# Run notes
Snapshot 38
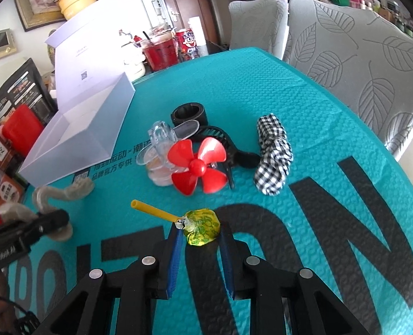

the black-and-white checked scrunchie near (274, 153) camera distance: 12.9 cm
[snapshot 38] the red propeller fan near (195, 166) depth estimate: 14.2 cm
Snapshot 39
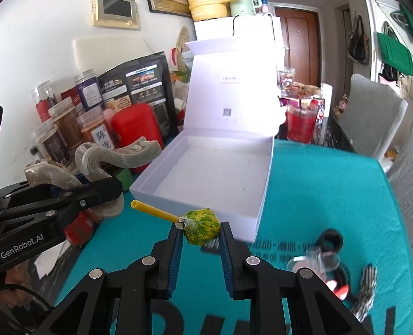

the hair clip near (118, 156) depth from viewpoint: 13.3 cm
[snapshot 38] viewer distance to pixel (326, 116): 17.7 cm
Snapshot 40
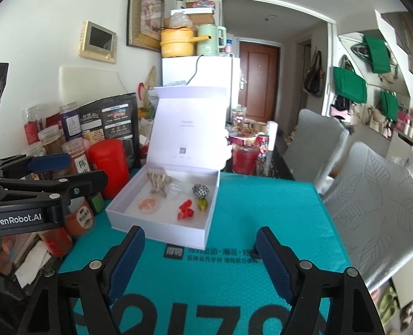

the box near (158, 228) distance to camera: 31.7 cm
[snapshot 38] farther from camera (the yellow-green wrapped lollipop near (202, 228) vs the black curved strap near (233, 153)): the black curved strap
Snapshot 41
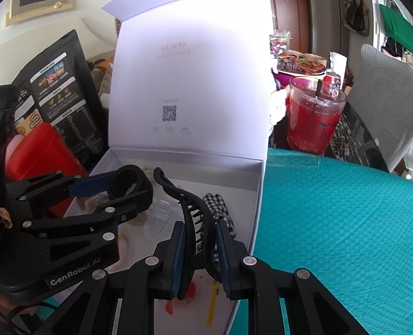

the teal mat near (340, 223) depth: 16.0 cm
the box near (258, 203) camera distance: 14.8 cm
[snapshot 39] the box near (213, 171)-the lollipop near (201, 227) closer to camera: the lollipop
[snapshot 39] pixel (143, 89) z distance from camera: 42.3 cm
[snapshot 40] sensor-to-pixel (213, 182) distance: 50.2 cm
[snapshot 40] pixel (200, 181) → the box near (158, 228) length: 21.9 cm
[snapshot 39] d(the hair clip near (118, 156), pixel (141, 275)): 10.1 cm
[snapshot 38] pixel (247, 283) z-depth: 6.1 cm
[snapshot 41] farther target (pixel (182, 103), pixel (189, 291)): pixel (182, 103)
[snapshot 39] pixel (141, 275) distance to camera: 6.2 cm
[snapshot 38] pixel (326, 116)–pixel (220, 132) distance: 13.8 cm
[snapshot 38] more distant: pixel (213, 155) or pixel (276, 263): pixel (213, 155)
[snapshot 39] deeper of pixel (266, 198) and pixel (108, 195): pixel (266, 198)
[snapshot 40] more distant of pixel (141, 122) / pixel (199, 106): pixel (141, 122)
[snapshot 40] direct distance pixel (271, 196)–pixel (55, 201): 47.9 cm
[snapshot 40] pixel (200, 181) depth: 50.9 cm
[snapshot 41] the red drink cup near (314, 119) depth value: 19.9 cm
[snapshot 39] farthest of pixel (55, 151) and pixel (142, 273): pixel (55, 151)
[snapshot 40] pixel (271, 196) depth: 46.5 cm
